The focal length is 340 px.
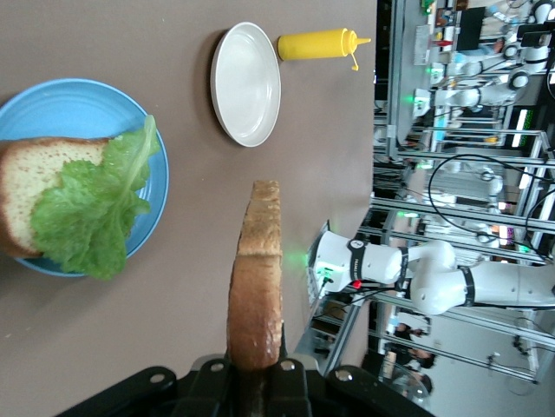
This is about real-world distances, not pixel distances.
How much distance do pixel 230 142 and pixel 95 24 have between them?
274 millimetres

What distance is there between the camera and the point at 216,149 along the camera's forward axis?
1.837ft

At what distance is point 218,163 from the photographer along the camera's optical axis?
573mm

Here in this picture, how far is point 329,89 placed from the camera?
3.233 ft

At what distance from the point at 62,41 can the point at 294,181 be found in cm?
59.4

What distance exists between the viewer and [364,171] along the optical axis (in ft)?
5.08

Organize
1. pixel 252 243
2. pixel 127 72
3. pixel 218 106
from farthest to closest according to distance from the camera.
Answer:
pixel 218 106, pixel 127 72, pixel 252 243

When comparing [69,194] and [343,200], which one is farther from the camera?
[343,200]

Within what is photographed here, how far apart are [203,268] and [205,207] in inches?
4.16

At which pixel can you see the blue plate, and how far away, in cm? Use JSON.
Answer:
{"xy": [78, 105], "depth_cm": 33.8}

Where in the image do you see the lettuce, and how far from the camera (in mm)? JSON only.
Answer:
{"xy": [86, 209], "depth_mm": 318}

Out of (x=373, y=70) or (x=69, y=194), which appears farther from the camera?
(x=373, y=70)

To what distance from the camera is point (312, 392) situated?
0.357 ft

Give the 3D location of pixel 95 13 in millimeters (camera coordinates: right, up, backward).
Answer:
(-194, 209, -350)

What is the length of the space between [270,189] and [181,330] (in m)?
0.45

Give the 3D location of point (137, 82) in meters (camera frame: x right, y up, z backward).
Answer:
(-0.174, 0.158, -0.407)

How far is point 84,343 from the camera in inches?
15.43

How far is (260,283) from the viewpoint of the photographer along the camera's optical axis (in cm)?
11.9

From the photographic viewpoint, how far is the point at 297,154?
855mm
